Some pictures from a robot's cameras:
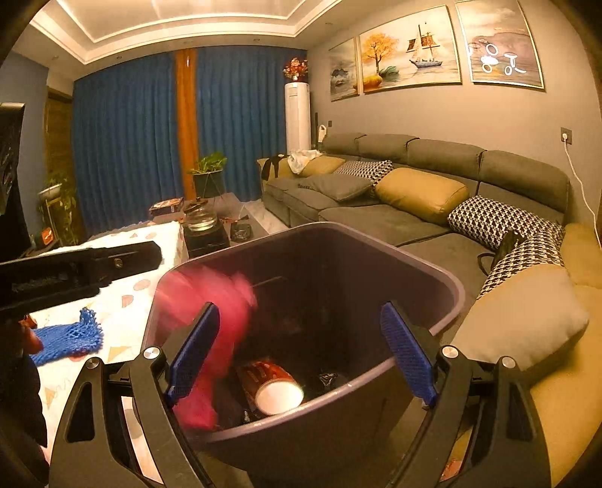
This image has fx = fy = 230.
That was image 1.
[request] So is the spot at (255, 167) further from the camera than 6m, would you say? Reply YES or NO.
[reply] NO.
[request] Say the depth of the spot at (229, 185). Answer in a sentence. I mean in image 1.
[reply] The depth of the spot at (229, 185) is 3.12m.
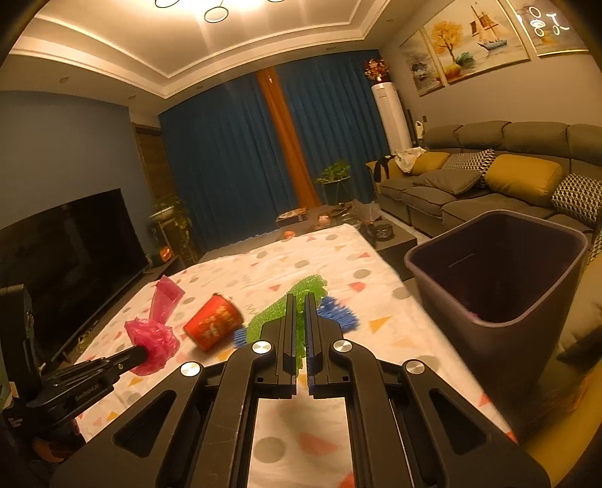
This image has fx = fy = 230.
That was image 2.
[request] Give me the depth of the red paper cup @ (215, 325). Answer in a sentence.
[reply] The red paper cup @ (215, 325) is at a depth of 0.32m.
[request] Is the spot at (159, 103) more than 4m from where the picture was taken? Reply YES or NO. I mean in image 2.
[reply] NO.
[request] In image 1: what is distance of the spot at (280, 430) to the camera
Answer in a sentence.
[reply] The camera sees the spot at (280, 430) at a depth of 0.08m.
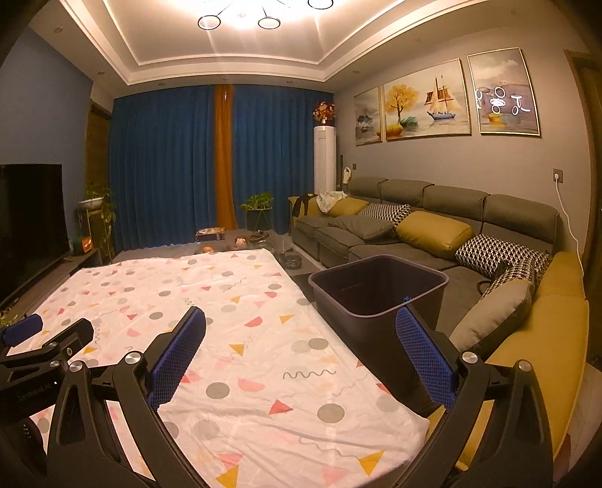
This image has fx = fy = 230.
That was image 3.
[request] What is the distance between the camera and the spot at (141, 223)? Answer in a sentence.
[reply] The z-distance from the camera to the spot at (141, 223) is 2.85m.
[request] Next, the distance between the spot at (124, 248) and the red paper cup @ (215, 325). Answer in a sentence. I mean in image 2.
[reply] A string stretched from the spot at (124, 248) to the red paper cup @ (215, 325) would measure 1.94m.
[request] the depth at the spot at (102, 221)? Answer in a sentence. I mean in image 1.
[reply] From where the picture was taken, the spot at (102, 221) is about 2.40m away.
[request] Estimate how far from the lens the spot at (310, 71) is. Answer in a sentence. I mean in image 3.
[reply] The z-distance from the camera to the spot at (310, 71) is 2.80m.
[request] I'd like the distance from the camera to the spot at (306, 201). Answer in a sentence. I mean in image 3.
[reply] The camera is separated from the spot at (306, 201) by 3.01m.
